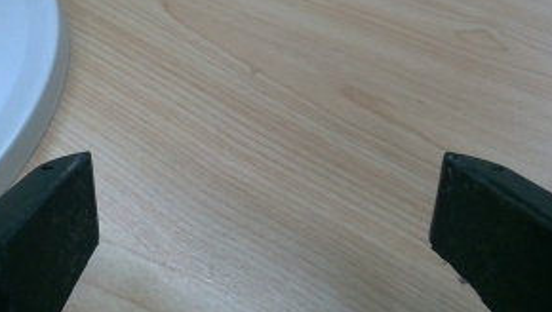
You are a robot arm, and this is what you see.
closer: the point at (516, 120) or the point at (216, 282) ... point at (216, 282)
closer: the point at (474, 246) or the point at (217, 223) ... point at (474, 246)
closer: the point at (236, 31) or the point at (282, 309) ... point at (282, 309)
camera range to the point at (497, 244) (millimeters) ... 84
